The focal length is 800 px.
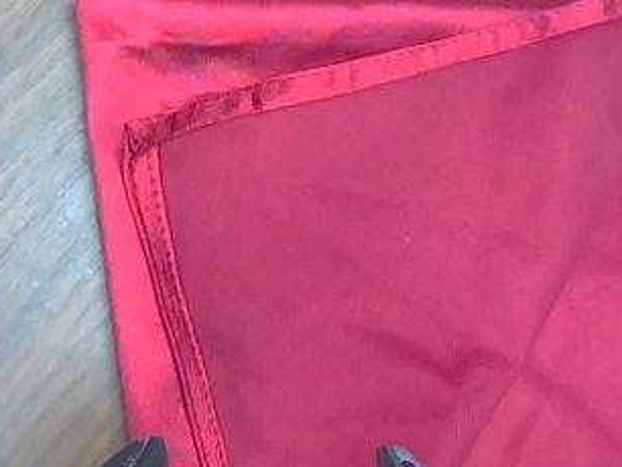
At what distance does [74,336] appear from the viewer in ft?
0.733

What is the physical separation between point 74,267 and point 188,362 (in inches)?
1.67

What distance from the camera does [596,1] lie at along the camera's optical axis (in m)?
0.288

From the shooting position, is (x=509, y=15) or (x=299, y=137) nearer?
(x=299, y=137)

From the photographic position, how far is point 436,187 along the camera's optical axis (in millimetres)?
265

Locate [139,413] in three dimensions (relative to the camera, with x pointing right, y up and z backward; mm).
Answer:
(-49, -52, -223)

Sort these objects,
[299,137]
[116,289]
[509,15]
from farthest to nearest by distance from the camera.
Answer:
1. [509,15]
2. [299,137]
3. [116,289]

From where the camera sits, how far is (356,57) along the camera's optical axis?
0.261m

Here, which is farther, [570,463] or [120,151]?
[570,463]

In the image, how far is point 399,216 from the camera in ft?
0.853

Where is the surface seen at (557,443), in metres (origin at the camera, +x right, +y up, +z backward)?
(0.084, -0.072, -0.264)

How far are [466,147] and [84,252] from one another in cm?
12.9

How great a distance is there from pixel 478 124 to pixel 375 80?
3.9 cm

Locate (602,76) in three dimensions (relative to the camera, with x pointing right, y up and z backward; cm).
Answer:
(10.5, 5.6, -29.2)

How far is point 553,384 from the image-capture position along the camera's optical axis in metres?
0.267

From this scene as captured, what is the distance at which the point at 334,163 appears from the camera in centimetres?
25.6

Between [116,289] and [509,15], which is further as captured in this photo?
[509,15]

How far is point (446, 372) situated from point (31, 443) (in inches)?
5.08

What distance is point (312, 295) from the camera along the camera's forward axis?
24.6cm

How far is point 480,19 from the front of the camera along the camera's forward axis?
27.3 cm

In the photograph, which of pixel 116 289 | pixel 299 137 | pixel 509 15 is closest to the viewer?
pixel 116 289

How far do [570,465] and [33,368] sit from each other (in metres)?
0.178

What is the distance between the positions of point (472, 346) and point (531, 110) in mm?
85
